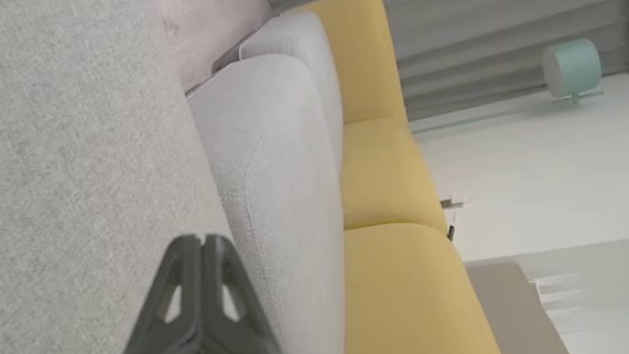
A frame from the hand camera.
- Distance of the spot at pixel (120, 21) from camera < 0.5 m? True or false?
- true
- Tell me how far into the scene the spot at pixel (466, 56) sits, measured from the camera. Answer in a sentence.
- The distance between the camera and the spot at pixel (466, 56) comes out to 3.65 m.
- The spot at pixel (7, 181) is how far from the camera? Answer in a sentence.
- The estimated depth of the spot at pixel (7, 181) from the camera is 0.16 m.
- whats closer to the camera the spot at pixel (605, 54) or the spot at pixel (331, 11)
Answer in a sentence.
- Looking at the spot at pixel (605, 54) and the spot at pixel (331, 11), the camera sits closer to the spot at pixel (331, 11).
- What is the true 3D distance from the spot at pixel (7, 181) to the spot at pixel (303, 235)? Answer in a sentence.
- Going straight from the spot at pixel (7, 181) to the spot at pixel (303, 235) covers 0.67 m.
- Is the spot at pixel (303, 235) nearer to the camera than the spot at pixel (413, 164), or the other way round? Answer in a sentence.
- Looking at the spot at pixel (413, 164) and the spot at pixel (303, 235), what sits nearer the lens is the spot at pixel (303, 235).
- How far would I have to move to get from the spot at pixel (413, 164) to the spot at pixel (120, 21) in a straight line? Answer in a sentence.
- The spot at pixel (413, 164) and the spot at pixel (120, 21) are 2.00 m apart.
